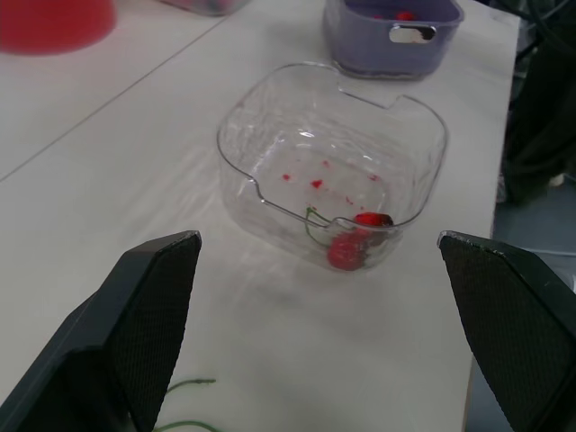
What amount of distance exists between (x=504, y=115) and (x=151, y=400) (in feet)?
1.593

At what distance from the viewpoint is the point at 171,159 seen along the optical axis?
12.64 inches

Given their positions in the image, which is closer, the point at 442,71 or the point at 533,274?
the point at 533,274

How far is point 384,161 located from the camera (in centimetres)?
35.0

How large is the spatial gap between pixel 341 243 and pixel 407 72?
277 millimetres

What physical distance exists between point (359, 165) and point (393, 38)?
0.155m

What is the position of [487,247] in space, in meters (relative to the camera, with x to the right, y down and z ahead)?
(0.046, 0.007, 0.081)

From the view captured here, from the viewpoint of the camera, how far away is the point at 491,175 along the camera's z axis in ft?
1.173

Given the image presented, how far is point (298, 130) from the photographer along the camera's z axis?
0.355 meters

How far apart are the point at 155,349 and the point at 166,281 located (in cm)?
1.4

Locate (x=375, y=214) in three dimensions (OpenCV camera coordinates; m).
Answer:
(0.070, -0.001, 0.283)

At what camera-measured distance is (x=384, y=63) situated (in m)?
0.411

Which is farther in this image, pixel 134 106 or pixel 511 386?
pixel 134 106

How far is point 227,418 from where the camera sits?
20.4 centimetres

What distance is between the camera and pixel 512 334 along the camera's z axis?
0.070m

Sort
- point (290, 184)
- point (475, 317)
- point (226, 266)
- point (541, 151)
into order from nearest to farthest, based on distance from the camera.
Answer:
point (475, 317) → point (226, 266) → point (290, 184) → point (541, 151)

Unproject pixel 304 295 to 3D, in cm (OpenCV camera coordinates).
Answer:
(1.2, 5.8, 25.7)

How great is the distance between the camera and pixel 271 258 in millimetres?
273

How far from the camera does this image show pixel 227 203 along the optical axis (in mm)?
298

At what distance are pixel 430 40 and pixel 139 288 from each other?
0.433 meters

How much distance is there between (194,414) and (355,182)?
0.739ft

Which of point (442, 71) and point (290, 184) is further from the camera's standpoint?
point (442, 71)

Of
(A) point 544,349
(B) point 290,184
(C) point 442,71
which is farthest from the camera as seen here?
(C) point 442,71
